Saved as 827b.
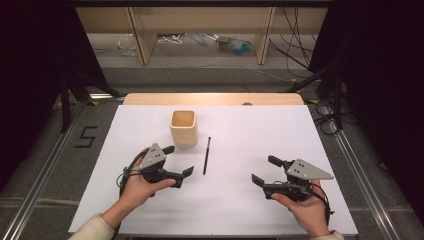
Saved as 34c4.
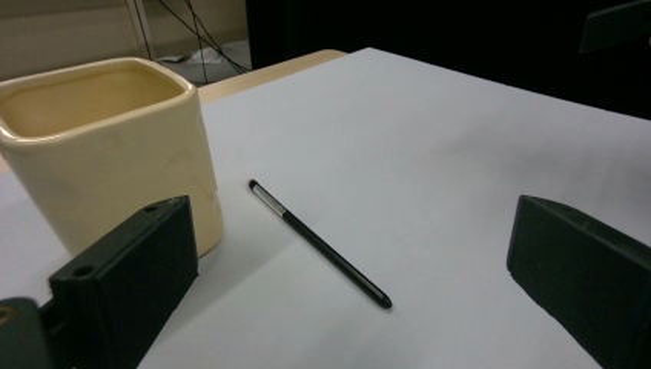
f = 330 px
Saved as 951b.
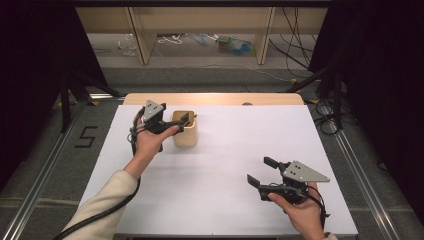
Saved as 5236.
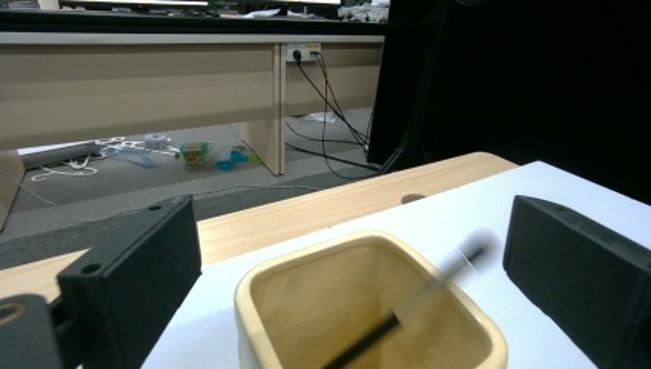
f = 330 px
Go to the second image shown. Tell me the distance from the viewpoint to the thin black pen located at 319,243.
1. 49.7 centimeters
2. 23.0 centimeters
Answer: 2. 23.0 centimeters
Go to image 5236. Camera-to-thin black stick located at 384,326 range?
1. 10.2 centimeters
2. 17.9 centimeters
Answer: 2. 17.9 centimeters
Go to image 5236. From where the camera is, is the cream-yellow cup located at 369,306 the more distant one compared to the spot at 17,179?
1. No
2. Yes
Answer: 1. No
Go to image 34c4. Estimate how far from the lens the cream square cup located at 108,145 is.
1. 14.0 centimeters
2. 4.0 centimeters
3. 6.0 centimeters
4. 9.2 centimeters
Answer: 1. 14.0 centimeters
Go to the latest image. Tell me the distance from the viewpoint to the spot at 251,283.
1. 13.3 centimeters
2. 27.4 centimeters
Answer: 1. 13.3 centimeters
